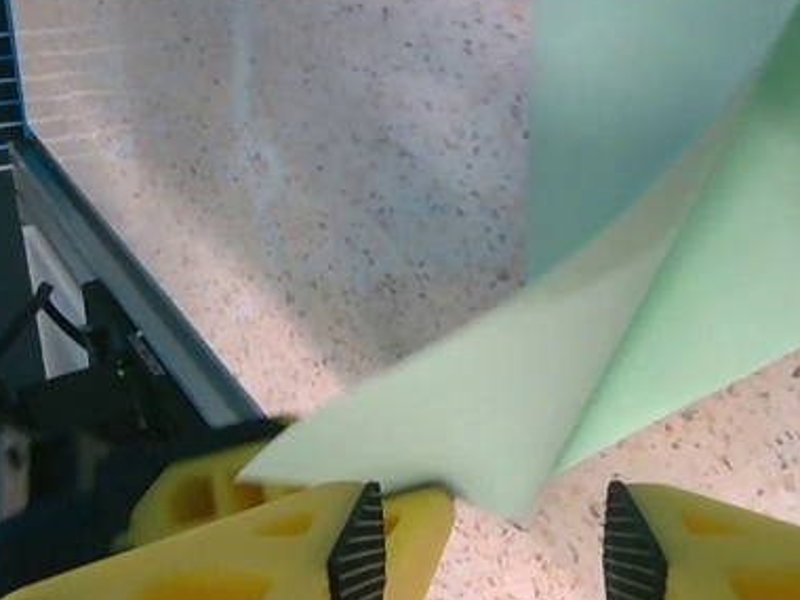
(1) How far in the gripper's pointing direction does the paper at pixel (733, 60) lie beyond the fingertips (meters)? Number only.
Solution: 0.072
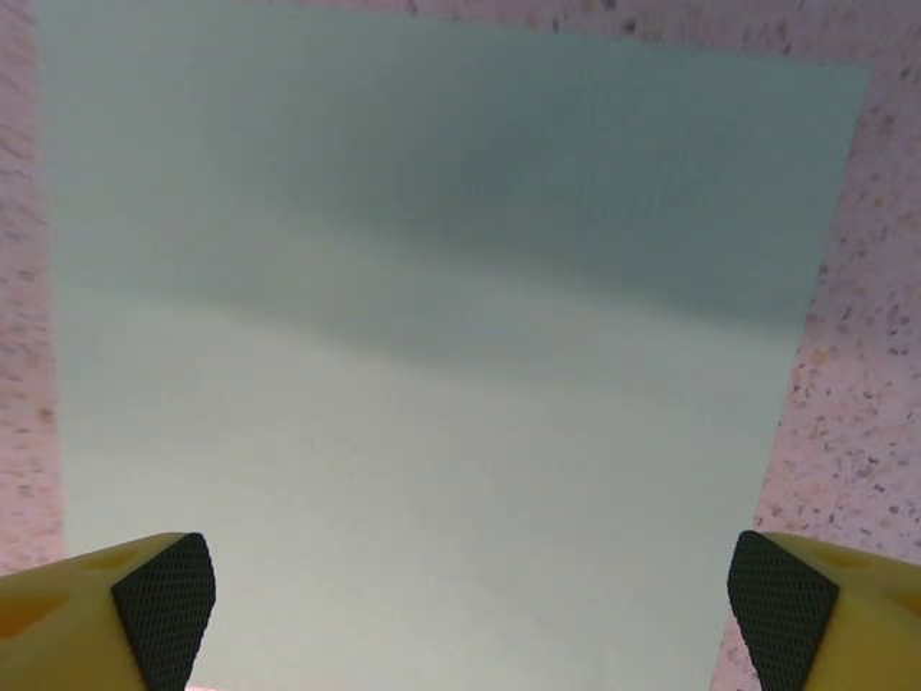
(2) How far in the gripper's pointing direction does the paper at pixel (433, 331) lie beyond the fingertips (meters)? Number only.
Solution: 0.061
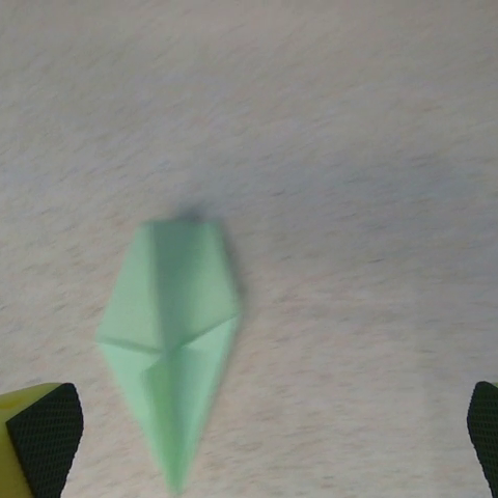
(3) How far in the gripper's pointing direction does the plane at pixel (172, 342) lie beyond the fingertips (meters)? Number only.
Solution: 0.182
